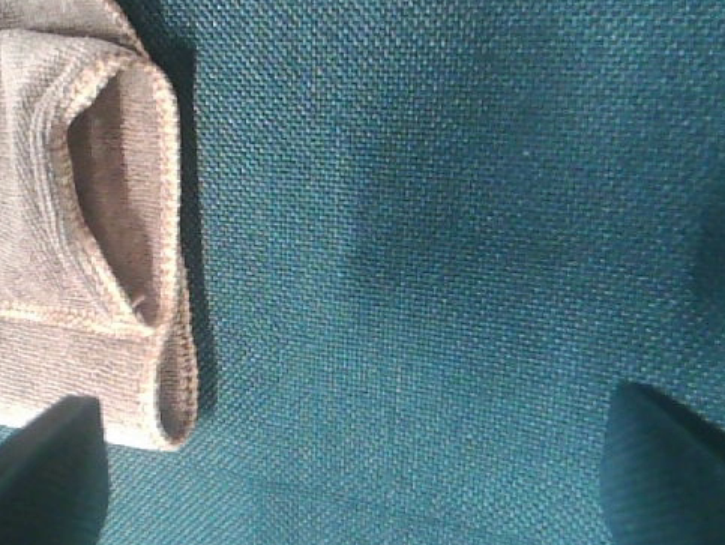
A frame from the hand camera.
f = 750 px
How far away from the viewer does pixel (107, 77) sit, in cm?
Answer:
About 15.9cm
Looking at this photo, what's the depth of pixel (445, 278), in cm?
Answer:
About 16.6cm
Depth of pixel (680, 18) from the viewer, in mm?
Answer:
About 138mm
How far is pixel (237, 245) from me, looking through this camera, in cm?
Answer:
About 18.2cm
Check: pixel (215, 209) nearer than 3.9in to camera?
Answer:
No
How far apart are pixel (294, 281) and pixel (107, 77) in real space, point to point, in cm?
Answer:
About 6.2cm
